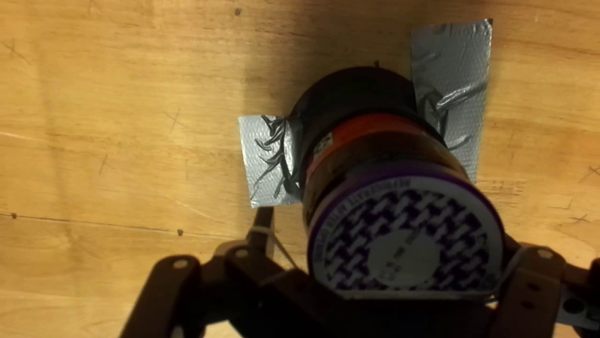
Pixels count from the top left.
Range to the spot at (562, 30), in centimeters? That's 20.8 centimeters.
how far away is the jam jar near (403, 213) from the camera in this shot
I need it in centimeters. I'd estimate 11.4 centimeters.
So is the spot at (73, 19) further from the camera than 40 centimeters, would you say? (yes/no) No
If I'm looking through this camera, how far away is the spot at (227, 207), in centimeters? It's 26.5 centimeters away.
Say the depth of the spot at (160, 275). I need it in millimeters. Its depth is about 101 millimeters.
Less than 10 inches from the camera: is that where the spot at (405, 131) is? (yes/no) Yes
